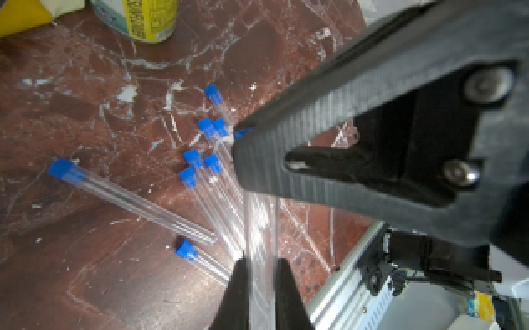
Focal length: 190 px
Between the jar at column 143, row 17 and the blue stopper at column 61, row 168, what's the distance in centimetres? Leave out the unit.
14.9
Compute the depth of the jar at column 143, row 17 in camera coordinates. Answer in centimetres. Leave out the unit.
18.0
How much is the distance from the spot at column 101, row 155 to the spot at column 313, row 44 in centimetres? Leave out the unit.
37.5
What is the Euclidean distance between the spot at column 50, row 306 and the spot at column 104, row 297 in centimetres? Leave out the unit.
3.4
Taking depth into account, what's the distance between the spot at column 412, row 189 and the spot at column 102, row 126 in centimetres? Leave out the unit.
24.5
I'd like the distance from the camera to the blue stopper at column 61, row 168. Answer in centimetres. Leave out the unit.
15.5
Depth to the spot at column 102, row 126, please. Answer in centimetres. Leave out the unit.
18.3
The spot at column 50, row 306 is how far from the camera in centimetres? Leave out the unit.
15.1
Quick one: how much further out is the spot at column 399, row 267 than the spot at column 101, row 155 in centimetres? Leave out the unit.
20.1
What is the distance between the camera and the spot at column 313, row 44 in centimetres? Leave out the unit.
36.0
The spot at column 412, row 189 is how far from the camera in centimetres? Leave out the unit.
6.3
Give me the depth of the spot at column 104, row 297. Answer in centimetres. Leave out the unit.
16.7
